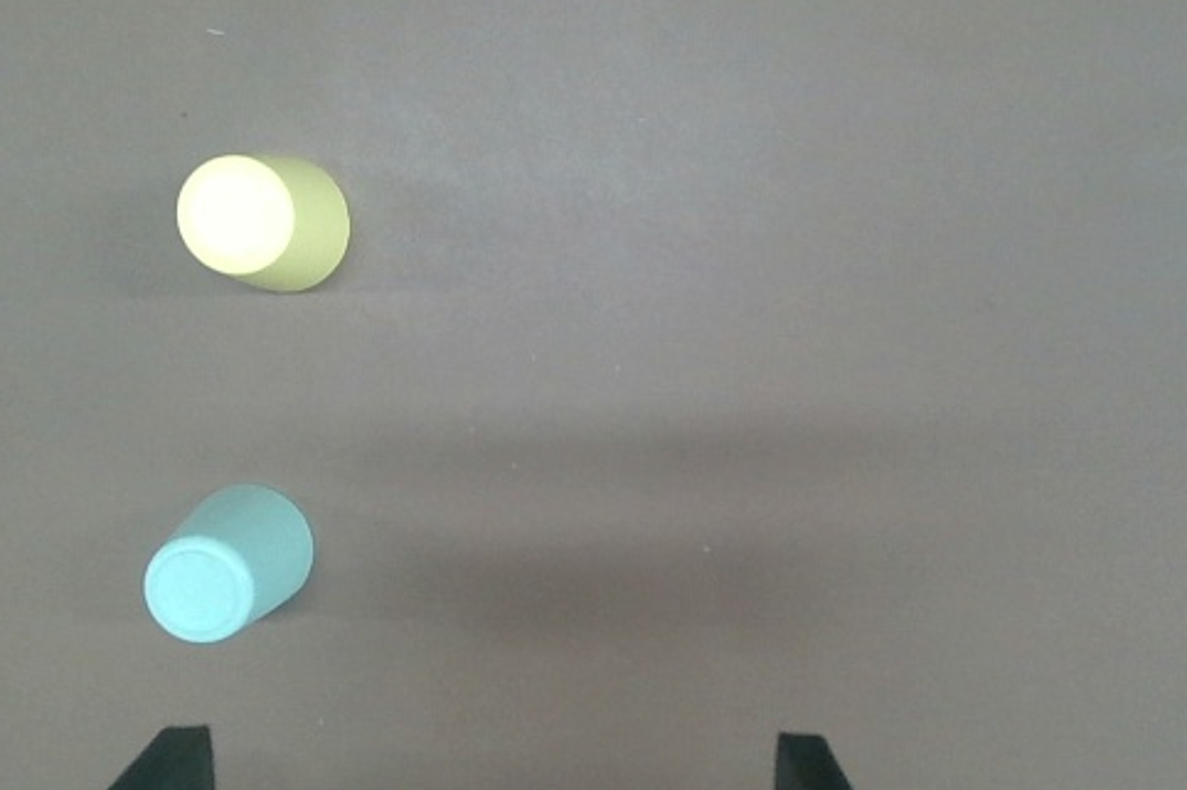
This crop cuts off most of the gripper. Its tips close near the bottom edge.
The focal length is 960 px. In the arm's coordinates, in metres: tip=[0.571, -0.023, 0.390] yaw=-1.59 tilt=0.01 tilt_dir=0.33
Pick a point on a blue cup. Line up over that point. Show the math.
Blue cup: at (242, 552)
Spot straight below the gripper: (545, 439)
Offset right in the image ≈ -0.154 m
Offset up in the image ≈ -0.046 m
Image right, in the arm's axes = (cos(yaw), sin(yaw)) = (cos(-1.59), sin(-1.59)) = (-0.019, -1.000)
Image up, in the arm's axes = (-sin(yaw), cos(yaw)) = (1.000, -0.019)
Move = offset right × image right + offset up × image up = -0.154 × (-0.019, -1.000) + (-0.046) × (1.000, -0.019) = (-0.043, 0.155) m
New position = tip + move = (0.571, -0.023) + (-0.043, 0.155) = (0.528, 0.132) m
Length of the move = √((-0.043)² + 0.155²) = 0.161 m
Already lined up (within 0.02 m)? 0.161 ≥ 0.02, so no
